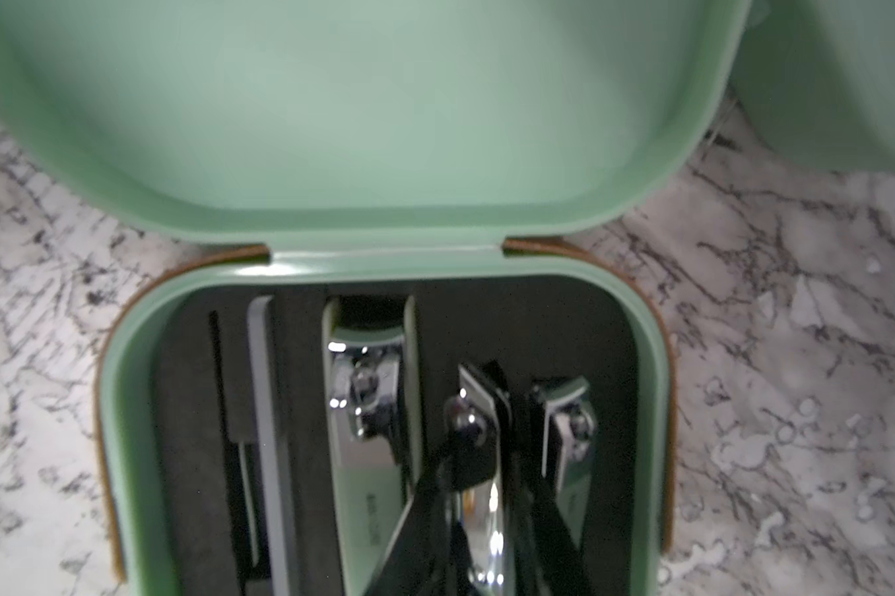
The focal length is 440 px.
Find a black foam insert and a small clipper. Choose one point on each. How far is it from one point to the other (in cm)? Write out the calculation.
Black foam insert: pixel (548, 324), depth ≈ 9.1 cm
Small clipper: pixel (566, 423), depth ≈ 8.9 cm
Difference across the image ≈ 1.8 cm
Depth difference = 9.1 - 8.9 = 0.2 cm
Straight-line distance = √(difference across the image² + depth difference²) = √(1.8² + 0.2²) = 1.8 cm
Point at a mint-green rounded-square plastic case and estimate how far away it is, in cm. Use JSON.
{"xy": [364, 60], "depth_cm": 6.2}
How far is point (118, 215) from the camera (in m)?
0.07
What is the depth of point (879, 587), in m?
0.12
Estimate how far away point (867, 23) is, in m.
0.07
